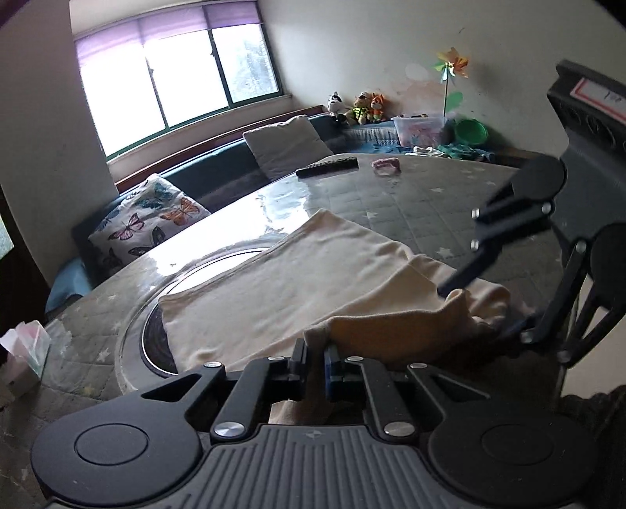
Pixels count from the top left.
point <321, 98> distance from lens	255 centimetres
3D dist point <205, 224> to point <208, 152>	182 centimetres
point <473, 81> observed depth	144 centimetres
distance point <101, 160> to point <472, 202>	206 centimetres
